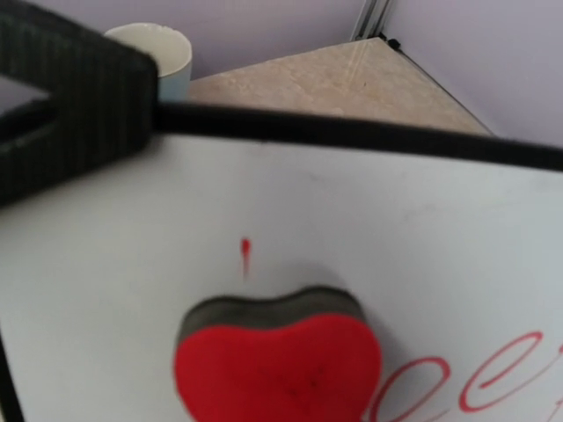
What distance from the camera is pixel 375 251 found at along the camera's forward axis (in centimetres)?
9.0

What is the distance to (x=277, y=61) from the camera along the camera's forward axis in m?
0.58

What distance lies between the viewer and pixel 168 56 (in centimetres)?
39.2

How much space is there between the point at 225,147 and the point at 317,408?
0.05 meters

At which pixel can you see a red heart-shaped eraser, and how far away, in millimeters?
[277,365], 74 millimeters

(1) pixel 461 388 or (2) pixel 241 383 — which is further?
(1) pixel 461 388

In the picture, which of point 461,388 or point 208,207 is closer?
point 208,207

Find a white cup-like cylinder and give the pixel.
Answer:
[157,53]

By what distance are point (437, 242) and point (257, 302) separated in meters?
0.04

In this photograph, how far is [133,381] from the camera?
0.299 feet

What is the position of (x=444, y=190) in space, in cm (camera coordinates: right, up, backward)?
(3.4, 0.4, -8.8)

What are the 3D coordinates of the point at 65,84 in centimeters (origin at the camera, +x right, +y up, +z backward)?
(-3.3, 2.0, -6.4)

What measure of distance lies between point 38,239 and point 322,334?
54 mm

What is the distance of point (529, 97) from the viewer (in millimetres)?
550

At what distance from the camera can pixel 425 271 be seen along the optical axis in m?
0.10

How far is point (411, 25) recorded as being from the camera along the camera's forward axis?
0.66 meters

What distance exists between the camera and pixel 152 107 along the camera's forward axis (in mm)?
71

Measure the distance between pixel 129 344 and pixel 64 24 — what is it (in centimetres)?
6.2

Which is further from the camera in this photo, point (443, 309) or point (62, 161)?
point (443, 309)
